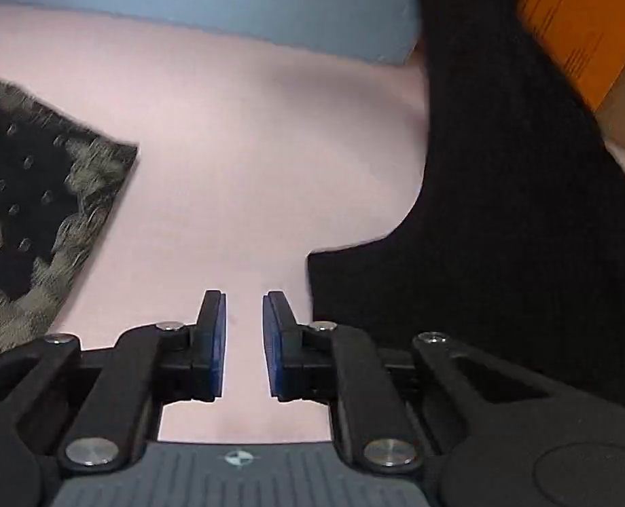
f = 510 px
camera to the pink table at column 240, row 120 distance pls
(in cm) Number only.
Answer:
30.8
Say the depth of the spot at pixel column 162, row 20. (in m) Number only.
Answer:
0.348
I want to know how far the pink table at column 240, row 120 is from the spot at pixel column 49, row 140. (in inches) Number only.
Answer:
4.7
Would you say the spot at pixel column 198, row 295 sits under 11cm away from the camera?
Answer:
No
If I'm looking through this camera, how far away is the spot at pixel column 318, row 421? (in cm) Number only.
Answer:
21.0
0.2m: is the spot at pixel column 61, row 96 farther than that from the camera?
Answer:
Yes
